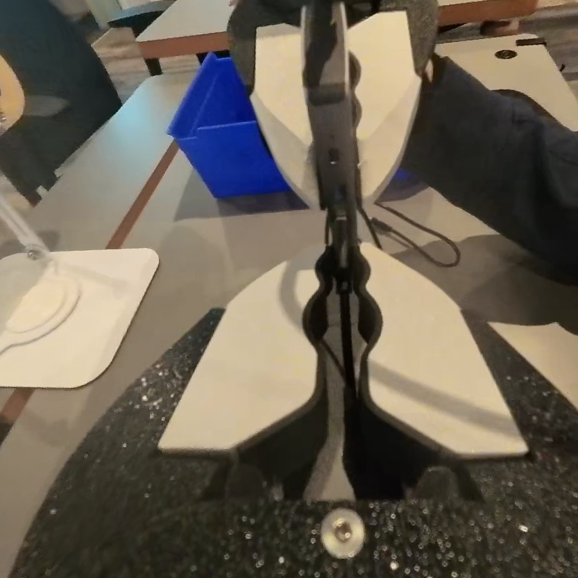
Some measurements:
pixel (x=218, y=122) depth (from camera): 53cm
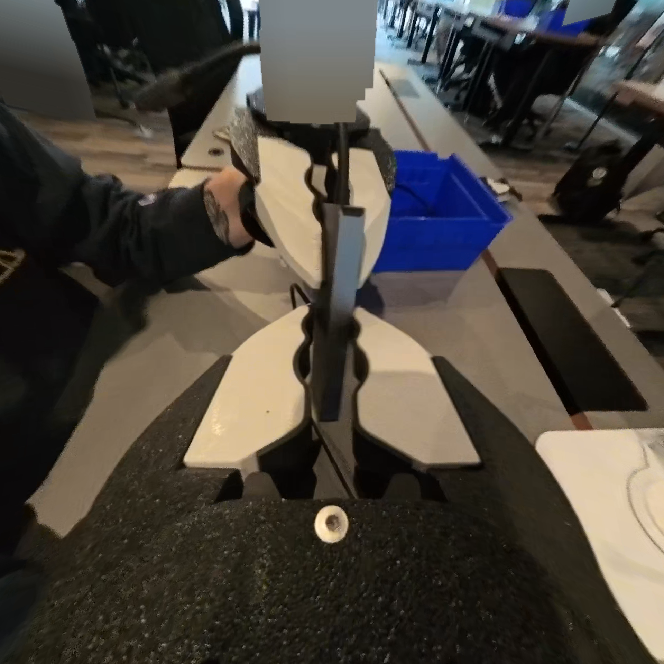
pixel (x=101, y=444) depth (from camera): 26cm
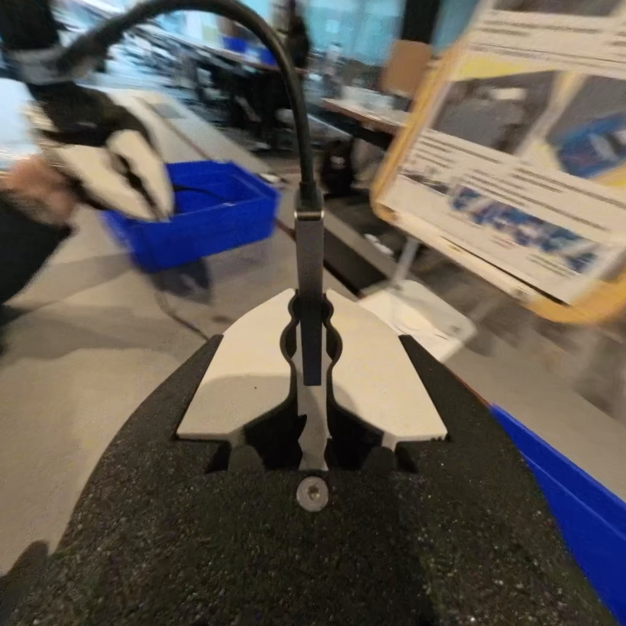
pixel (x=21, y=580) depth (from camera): 21cm
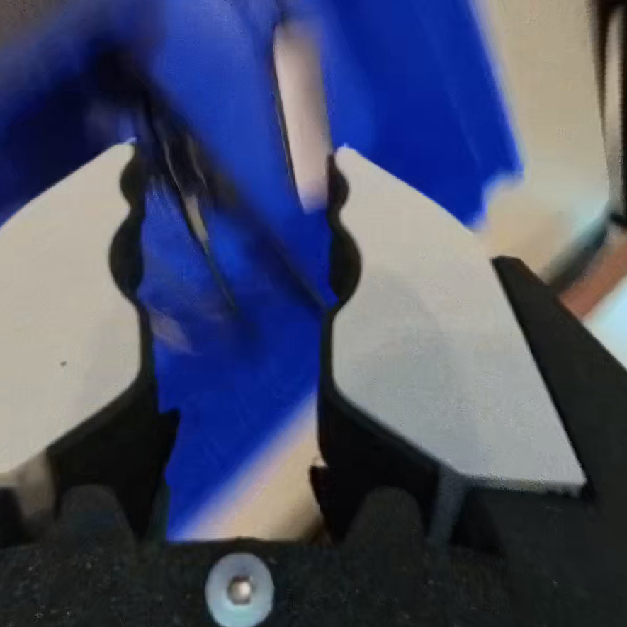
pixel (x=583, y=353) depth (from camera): 8cm
